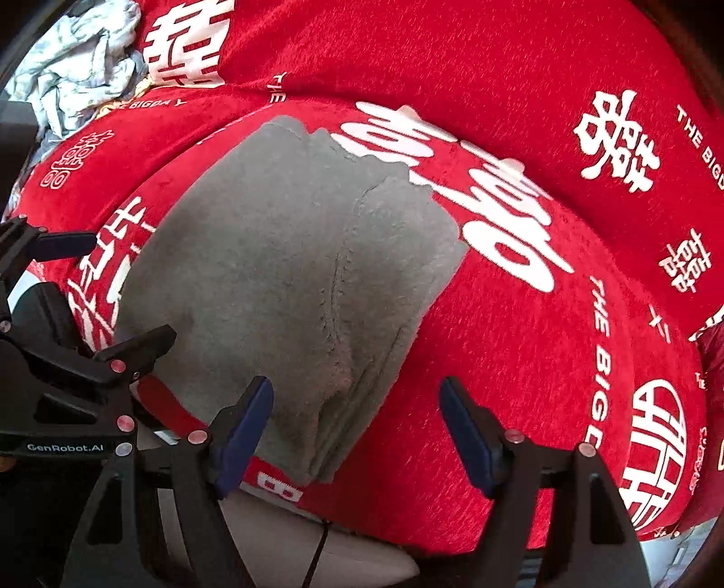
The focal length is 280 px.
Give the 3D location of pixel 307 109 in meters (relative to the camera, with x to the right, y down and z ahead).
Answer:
(-0.087, -0.343, 0.390)

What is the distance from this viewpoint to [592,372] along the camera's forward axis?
212mm

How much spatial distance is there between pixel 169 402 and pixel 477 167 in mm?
475

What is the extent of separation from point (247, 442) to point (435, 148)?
0.427 meters

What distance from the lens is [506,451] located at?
0.228ft

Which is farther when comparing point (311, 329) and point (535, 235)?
point (535, 235)

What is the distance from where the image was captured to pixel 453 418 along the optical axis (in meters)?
0.100

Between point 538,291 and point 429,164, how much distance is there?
8.26 inches

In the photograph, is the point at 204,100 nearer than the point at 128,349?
No

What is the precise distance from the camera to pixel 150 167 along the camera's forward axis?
0.956 feet

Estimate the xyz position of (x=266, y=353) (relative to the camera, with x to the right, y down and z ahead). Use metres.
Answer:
(-0.053, 0.027, 0.156)

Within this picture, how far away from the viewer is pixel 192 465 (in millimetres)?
60

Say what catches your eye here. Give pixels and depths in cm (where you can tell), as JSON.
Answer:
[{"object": "thin black cable", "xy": [319, 547]}, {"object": "red sofa cover", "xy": [543, 136], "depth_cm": 29.1}]

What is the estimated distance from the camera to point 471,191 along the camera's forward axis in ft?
1.005

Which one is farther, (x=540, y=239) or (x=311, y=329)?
(x=540, y=239)

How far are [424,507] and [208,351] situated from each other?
183 mm

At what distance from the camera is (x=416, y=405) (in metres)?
0.188

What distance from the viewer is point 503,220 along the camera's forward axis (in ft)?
0.952
